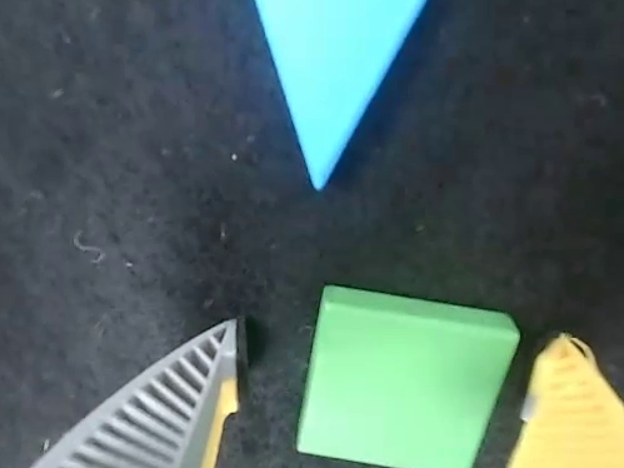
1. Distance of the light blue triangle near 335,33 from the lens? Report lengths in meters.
0.083 m.
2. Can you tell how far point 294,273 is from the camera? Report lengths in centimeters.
10.6 cm.
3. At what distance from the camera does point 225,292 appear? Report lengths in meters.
0.108 m.
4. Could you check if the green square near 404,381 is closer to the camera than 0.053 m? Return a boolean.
False
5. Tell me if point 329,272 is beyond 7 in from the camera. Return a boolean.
False
